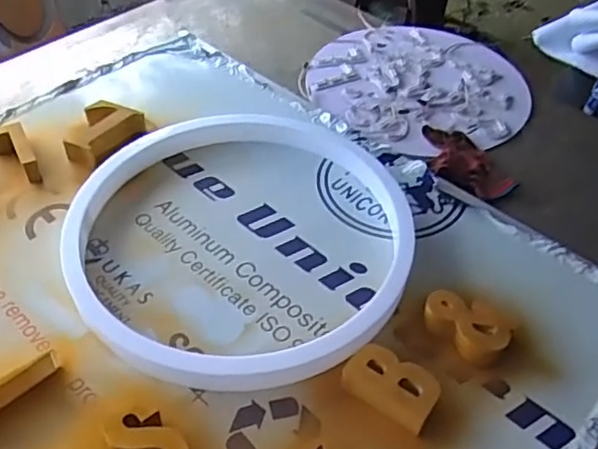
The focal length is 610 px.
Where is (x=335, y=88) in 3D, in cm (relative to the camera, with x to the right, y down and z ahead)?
(7.8, -28.9, 129.7)

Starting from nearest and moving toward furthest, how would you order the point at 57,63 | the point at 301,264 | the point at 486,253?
the point at 301,264
the point at 486,253
the point at 57,63

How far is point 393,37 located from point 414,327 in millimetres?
859

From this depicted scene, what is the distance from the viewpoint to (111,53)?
4.375 feet

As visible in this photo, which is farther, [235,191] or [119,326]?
[235,191]

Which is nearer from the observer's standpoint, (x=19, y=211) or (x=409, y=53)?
(x=19, y=211)

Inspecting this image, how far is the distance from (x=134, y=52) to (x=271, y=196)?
53.6 centimetres

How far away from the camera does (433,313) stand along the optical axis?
0.82 m

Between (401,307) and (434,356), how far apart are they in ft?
0.26

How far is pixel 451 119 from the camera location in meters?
1.23

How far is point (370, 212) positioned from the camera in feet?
3.29

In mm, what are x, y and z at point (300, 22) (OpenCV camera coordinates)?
(3, -518, 1564)

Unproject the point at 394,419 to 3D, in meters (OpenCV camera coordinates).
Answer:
(0.113, 0.232, 0.726)

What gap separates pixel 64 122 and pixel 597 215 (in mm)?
976

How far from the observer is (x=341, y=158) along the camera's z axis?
1.08m

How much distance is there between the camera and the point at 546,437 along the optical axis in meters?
0.73

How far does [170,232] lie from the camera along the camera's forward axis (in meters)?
0.95

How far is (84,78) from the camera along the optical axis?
123.6 cm

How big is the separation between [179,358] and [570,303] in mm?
588

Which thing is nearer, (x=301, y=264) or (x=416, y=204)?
(x=301, y=264)

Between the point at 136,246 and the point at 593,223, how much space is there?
79.8 centimetres

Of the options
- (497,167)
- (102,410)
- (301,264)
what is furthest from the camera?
(497,167)

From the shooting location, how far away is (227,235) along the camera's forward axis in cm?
94.7
